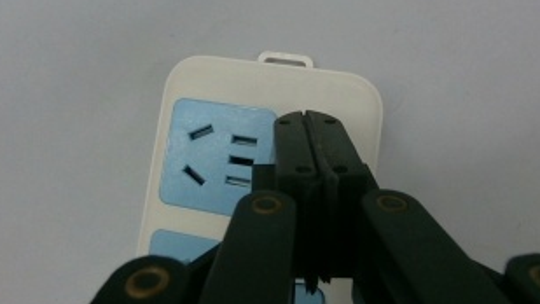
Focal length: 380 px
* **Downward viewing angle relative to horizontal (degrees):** 81
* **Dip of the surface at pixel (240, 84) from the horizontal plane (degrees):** 1
